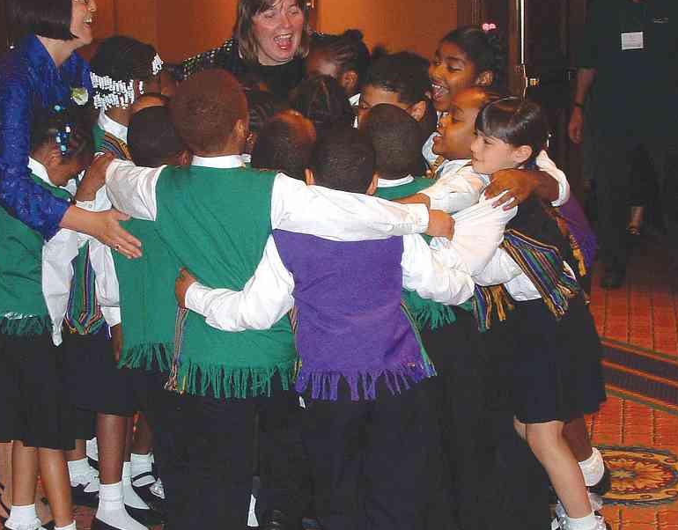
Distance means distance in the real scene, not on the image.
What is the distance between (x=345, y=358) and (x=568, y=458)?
827 mm

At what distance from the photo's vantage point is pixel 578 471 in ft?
11.3

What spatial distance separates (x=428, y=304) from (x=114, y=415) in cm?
103

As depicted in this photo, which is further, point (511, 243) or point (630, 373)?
point (630, 373)

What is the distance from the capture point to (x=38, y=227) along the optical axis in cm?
332

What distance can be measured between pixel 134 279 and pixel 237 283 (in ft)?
1.26

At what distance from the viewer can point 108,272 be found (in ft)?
11.1

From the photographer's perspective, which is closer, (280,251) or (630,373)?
(280,251)

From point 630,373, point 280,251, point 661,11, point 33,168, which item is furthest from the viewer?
point 661,11

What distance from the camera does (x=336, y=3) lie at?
9.37m

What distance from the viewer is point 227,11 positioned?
10885 millimetres

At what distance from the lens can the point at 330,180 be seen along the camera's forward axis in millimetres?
2900

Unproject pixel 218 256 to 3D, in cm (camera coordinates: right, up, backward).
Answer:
(-27, 2, -295)

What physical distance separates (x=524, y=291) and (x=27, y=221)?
1266mm

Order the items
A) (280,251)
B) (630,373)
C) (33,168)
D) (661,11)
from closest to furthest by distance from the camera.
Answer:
(280,251) < (33,168) < (630,373) < (661,11)

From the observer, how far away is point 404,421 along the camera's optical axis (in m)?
3.00

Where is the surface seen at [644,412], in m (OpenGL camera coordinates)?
(1.12, -0.54, -4.89)

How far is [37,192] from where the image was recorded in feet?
10.9

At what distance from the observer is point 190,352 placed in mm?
3040

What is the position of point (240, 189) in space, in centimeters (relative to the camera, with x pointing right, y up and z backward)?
(-22, 17, -289)

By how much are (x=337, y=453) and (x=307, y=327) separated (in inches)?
11.8

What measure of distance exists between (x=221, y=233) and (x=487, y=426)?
885mm

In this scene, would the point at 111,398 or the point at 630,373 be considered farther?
the point at 630,373
